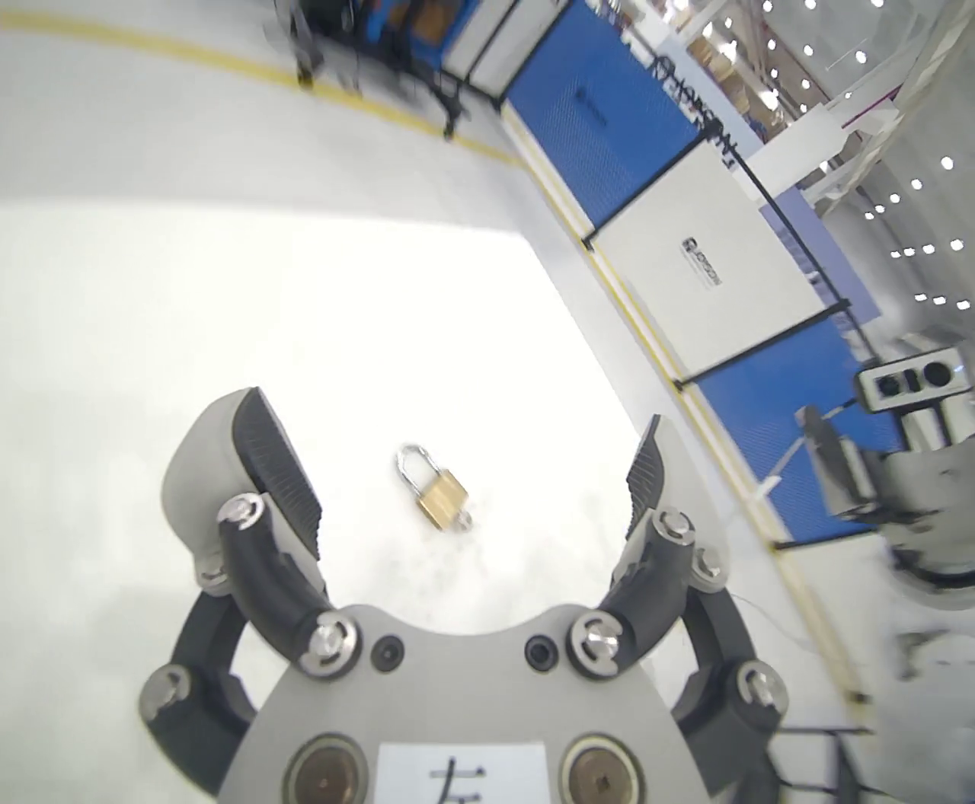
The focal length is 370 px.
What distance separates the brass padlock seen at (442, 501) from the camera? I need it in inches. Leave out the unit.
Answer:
12.9
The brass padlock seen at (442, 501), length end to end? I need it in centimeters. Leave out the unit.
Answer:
9.9
